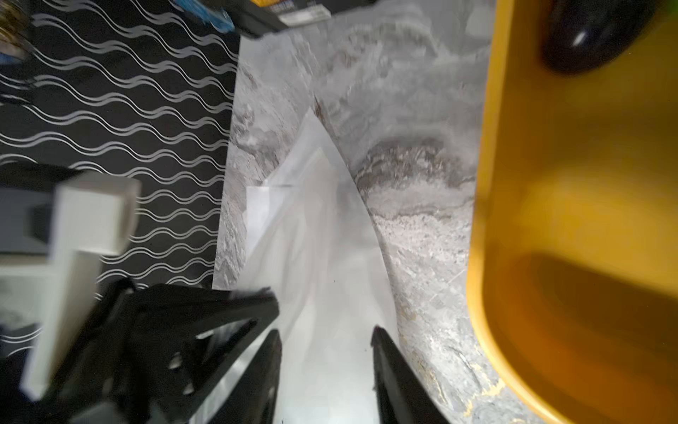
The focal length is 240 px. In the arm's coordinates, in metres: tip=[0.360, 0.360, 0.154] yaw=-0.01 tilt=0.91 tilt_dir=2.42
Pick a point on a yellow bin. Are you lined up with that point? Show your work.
Yellow bin: at (573, 281)
Where the gripper would land if it went straight down: (449, 283)
Error right in the image ≈ 0.072 m
Error up in the image ≈ 0.014 m
Image right, in the arm's axes = (cos(yaw), sin(yaw)) = (cos(-0.01), sin(-0.01)) = (1.000, -0.010)
Image up, in the arm's axes = (-sin(yaw), cos(yaw)) = (0.010, 1.000)
Move = error right × image right + error up × image up = 0.072 × (1.000, -0.010) + 0.014 × (0.010, 1.000) = (0.072, 0.013) m
New position = tip + move = (0.360, 0.360) + (0.072, 0.013) = (0.432, 0.373) m
Distance to move = √(0.072² + 0.013²) = 0.073 m
Lined up (within 0.02 m)? 0.073 ≥ 0.02, so no
